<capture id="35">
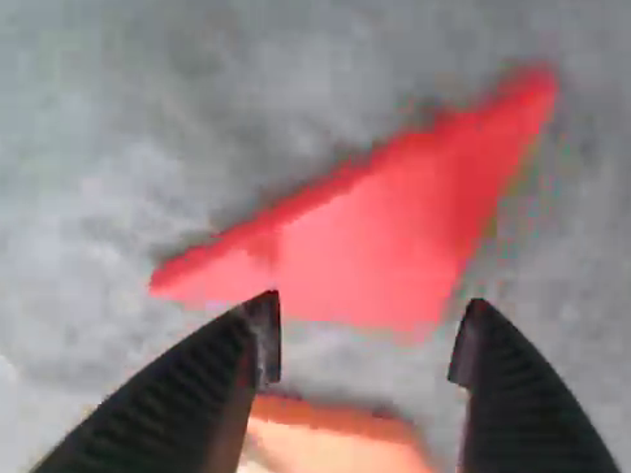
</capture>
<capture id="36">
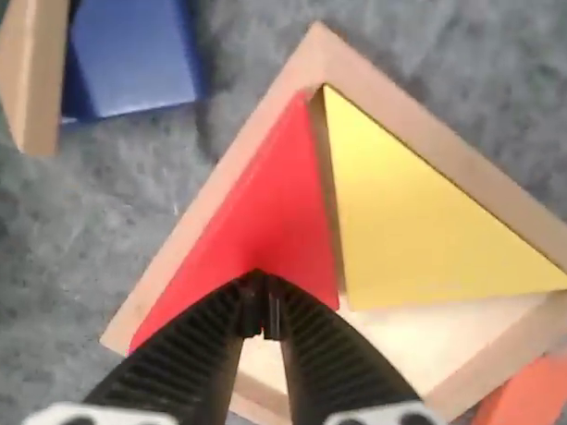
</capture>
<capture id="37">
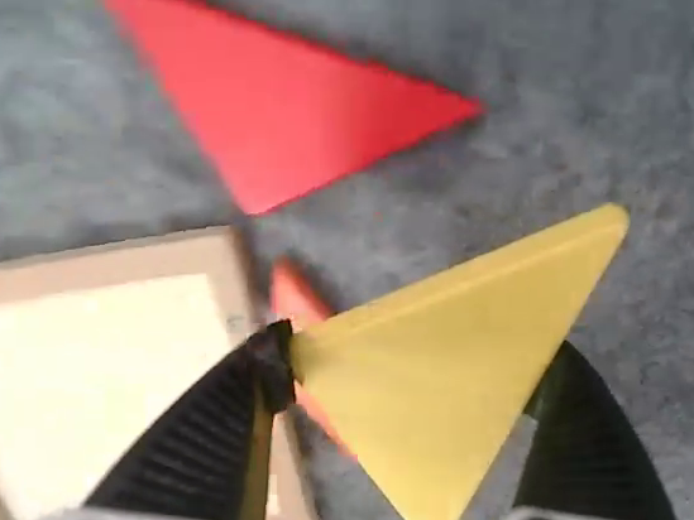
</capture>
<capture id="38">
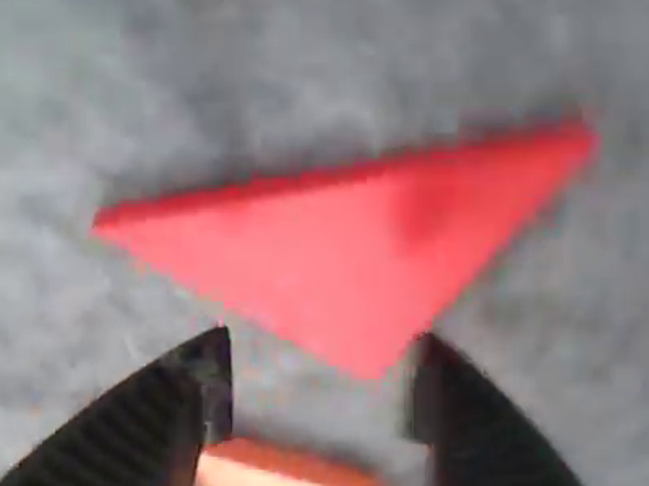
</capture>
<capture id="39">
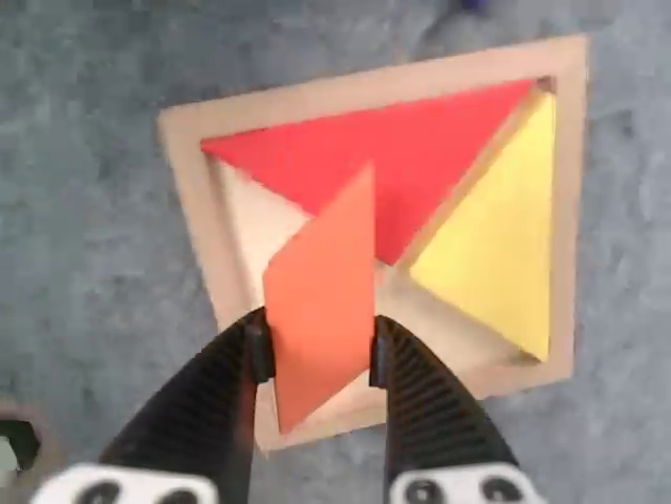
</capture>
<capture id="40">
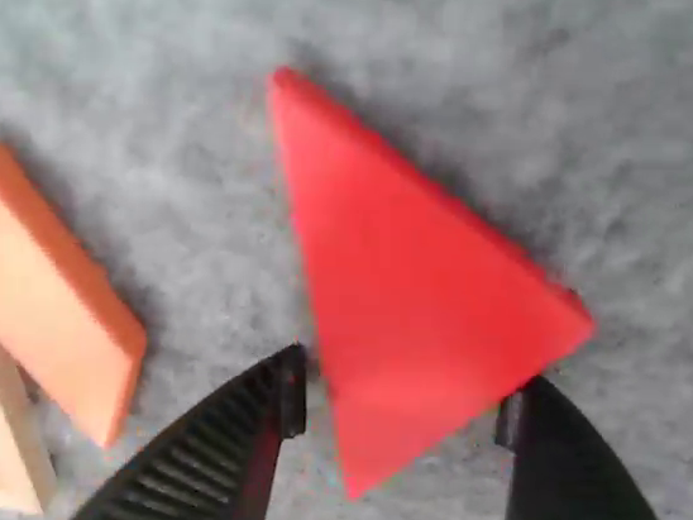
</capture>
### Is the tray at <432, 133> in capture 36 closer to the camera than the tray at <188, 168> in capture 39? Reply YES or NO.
YES.

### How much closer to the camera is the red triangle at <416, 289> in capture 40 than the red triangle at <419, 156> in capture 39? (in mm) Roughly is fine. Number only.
48

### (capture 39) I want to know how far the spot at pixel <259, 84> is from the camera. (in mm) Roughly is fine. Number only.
132

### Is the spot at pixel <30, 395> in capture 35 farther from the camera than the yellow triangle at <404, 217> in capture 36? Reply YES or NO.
YES.

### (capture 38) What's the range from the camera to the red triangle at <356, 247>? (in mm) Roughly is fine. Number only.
149

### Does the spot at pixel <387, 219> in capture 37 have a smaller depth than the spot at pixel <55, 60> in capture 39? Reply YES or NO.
NO.

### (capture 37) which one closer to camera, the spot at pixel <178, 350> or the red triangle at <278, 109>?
red triangle at <278, 109>

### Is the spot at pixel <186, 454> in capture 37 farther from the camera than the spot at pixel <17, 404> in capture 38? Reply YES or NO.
NO.

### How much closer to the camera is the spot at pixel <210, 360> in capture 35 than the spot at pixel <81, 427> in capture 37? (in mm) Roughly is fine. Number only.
90

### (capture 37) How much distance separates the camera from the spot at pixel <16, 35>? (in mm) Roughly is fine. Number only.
152

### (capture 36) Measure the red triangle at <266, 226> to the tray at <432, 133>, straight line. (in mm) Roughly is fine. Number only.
50

